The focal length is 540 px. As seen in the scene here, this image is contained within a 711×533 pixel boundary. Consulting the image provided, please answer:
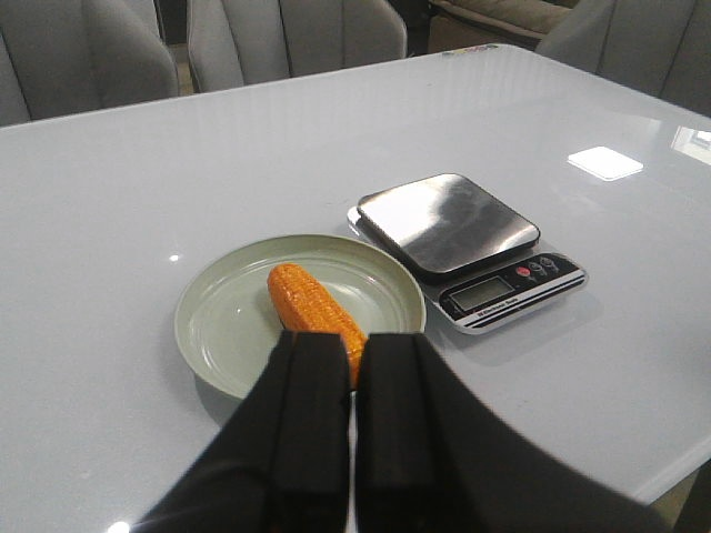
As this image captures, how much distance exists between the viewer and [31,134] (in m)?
0.754

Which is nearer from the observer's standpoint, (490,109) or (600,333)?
(600,333)

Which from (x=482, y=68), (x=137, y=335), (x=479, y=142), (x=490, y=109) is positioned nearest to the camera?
(x=137, y=335)

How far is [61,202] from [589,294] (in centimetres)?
56.0

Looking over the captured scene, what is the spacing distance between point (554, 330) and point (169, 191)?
0.443 m

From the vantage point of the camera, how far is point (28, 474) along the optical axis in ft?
1.146

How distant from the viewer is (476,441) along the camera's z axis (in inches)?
2.89

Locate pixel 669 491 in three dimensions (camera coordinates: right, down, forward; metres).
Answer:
(0.201, 0.160, 0.352)

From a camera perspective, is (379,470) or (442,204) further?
(442,204)

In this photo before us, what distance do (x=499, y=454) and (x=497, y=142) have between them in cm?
72.7

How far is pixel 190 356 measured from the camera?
0.396m

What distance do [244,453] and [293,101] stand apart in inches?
33.03

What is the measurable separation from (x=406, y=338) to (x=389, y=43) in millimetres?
1190

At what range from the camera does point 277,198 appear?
62.8cm

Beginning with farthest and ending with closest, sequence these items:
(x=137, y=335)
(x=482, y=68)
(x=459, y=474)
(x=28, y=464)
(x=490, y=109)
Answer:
(x=482, y=68) → (x=490, y=109) → (x=137, y=335) → (x=28, y=464) → (x=459, y=474)

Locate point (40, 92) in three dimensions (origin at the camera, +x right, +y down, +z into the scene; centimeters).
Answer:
(-58.1, -27.4, 101.0)

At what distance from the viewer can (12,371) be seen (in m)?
0.416

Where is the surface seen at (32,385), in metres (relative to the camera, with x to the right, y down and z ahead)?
(-0.239, 0.106, 0.405)

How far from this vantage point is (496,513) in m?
0.060

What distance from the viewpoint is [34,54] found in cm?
98.4

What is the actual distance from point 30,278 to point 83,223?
92 millimetres

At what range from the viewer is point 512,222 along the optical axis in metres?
0.524

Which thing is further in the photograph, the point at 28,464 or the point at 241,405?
the point at 28,464
